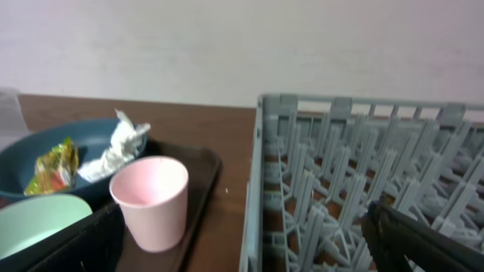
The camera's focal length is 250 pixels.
**Question:** Find x, y, z, in centimetres, such that the cup is at the fingertip point plus (x, y, z) along the camera axes x right, y up, z backward.
**Answer:** (-10.5, -2.5, -18.9)

**Question:** where's the white tissue relative to the fingertips? xyz in centimetres, axes x right, y up, z backward
**Answer:** (-20.8, -1.5, -26.5)

